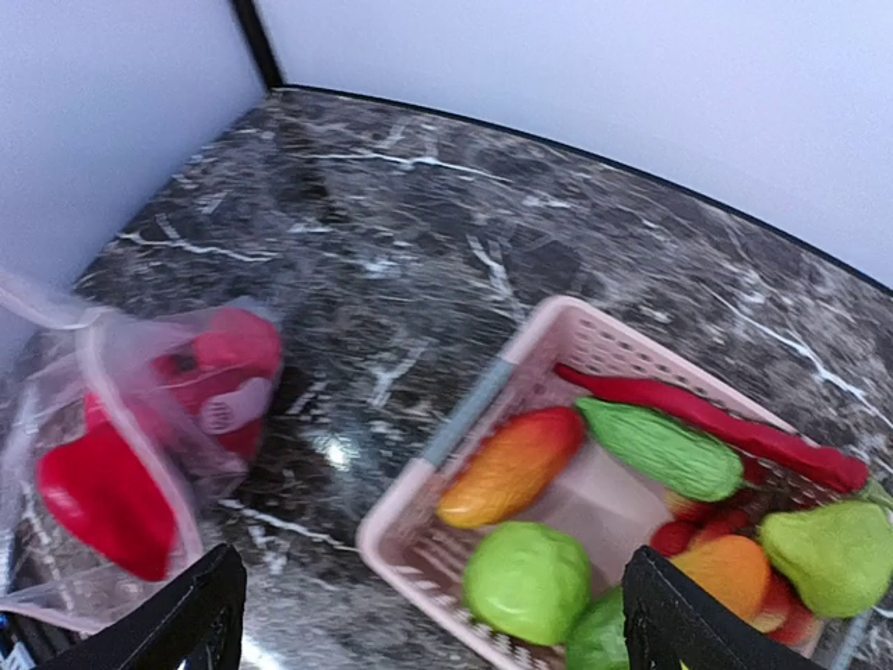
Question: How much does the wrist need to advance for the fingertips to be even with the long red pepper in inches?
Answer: 3.5 in.

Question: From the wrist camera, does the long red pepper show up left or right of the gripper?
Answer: Right.

